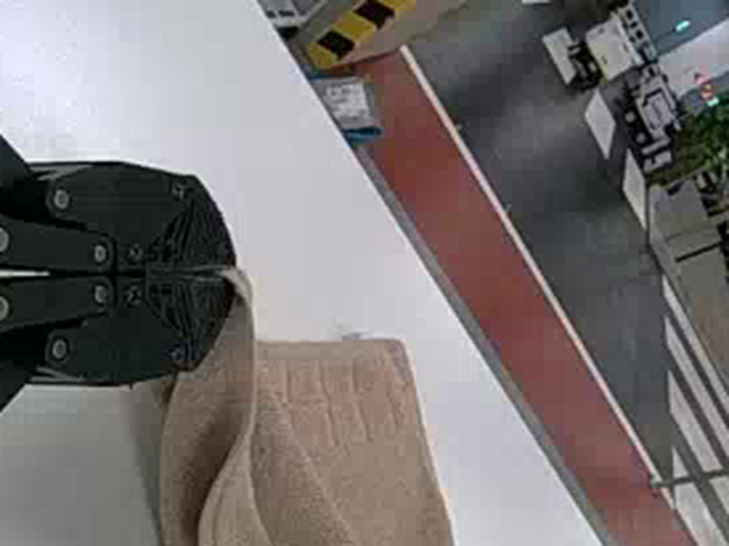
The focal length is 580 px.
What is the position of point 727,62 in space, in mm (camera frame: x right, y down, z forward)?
(4993, -2909, 7350)

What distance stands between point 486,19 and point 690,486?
148.76 inches

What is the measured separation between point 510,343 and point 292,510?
7.488ft

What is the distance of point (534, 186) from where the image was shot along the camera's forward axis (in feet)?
11.955

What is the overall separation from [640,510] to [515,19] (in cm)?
437.7

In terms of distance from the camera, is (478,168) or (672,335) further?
(672,335)

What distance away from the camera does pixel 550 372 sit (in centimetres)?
266.6

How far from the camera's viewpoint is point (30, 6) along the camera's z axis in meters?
0.320

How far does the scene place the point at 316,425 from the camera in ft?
1.122

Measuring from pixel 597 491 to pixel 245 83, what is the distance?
2.713 metres

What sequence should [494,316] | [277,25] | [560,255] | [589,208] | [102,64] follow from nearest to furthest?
[102,64], [277,25], [494,316], [560,255], [589,208]

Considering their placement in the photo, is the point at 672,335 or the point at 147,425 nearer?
the point at 147,425

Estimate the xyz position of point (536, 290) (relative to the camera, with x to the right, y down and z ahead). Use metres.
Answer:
(0.913, 0.091, 2.954)

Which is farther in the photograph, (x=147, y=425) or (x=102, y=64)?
(x=102, y=64)

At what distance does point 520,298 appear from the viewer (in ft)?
9.021

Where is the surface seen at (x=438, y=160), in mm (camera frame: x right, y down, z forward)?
(350, -522, 2641)

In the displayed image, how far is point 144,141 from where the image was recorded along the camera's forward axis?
1.118 feet

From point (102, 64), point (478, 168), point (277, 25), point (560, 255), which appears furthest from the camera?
point (560, 255)

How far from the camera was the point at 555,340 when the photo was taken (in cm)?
287.9

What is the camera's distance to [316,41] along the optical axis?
206.0cm

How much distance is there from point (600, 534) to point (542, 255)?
1494 mm

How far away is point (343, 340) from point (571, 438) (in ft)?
8.199

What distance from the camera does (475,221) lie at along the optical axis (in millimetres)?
2704
